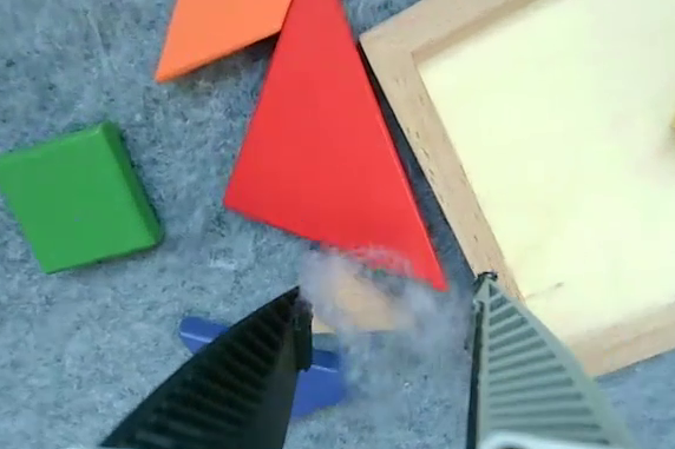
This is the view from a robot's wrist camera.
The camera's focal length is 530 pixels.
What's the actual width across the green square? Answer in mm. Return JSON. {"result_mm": 35}
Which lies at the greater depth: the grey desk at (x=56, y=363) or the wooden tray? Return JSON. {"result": "grey desk"}
